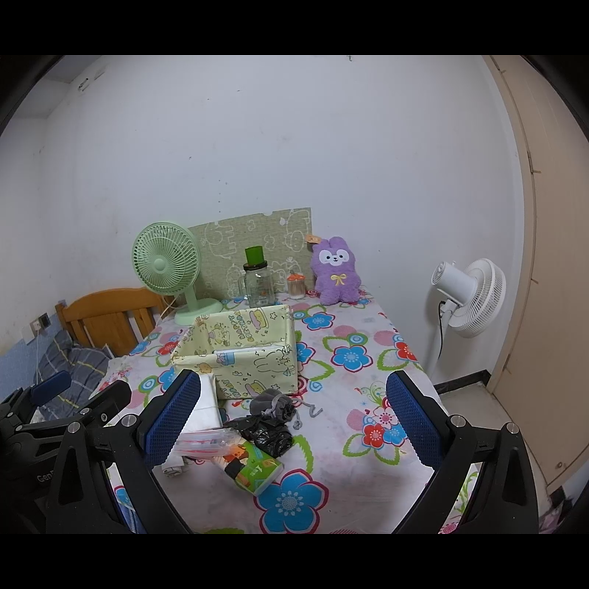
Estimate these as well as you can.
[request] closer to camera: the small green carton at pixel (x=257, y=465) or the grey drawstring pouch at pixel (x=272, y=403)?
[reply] the small green carton
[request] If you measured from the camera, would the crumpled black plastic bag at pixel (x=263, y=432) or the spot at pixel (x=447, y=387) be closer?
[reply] the crumpled black plastic bag at pixel (x=263, y=432)
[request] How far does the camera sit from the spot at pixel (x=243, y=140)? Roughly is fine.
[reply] 0.59 m
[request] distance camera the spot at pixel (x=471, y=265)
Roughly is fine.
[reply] 0.62 m
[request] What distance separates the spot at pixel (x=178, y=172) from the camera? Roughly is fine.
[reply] 0.62 m
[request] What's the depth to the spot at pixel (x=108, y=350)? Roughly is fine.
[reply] 0.86 m
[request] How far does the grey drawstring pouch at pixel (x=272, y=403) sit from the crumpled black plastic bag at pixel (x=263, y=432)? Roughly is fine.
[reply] 0.05 m
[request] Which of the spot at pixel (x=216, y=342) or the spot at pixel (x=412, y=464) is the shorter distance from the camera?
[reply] the spot at pixel (x=412, y=464)
